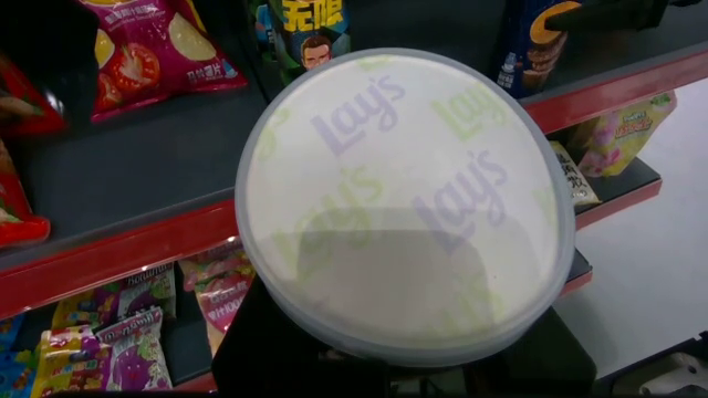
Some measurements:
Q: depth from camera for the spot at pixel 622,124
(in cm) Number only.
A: 77.7
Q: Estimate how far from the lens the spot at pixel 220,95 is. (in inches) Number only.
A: 16.1
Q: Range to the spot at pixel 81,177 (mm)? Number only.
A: 337
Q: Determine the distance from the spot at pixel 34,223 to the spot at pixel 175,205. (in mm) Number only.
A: 111
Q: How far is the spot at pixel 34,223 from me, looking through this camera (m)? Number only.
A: 0.292
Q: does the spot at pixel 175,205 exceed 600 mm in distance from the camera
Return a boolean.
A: False
